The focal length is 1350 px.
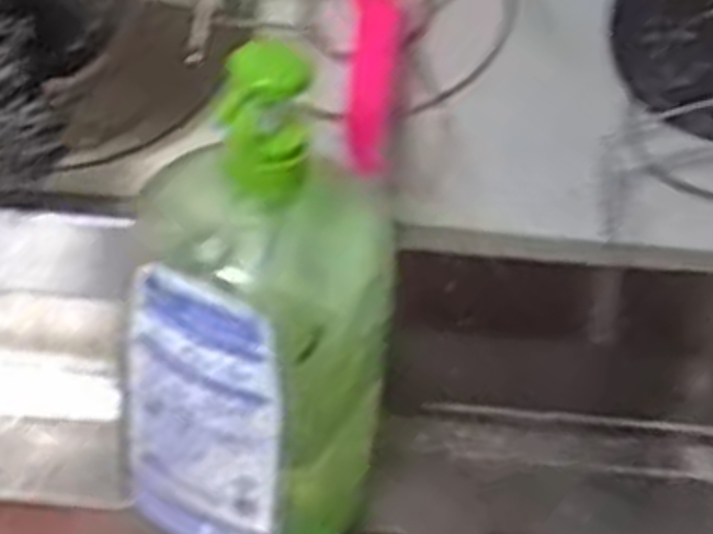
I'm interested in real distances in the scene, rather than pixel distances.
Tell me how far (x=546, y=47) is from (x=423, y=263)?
146 millimetres

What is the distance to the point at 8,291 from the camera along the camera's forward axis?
729 millimetres

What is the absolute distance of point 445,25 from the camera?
60.8 centimetres

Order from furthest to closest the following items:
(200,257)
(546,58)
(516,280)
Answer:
(516,280) → (546,58) → (200,257)

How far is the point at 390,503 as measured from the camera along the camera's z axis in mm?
718

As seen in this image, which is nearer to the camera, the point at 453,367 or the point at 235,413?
the point at 235,413

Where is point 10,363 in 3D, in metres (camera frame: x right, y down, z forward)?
(-0.200, 0.056, 0.773)

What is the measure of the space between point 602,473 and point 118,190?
0.303 m

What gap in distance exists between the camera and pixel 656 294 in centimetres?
71.1

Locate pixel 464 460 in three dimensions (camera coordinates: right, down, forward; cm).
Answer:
(5.8, 10.5, 74.7)

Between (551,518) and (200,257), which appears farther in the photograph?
(551,518)

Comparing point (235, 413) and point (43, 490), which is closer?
point (235, 413)

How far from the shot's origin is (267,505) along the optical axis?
625 mm

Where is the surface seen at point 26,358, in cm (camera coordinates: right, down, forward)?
(-19.0, 5.3, 77.2)

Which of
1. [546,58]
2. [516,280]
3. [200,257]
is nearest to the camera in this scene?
[200,257]

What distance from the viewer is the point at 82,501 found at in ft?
2.358

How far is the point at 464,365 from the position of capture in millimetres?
751

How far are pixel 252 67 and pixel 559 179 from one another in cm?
20.9

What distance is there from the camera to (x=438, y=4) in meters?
0.599

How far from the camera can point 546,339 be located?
2.413 ft

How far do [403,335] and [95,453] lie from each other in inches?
7.00

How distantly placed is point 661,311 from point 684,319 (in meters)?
0.013
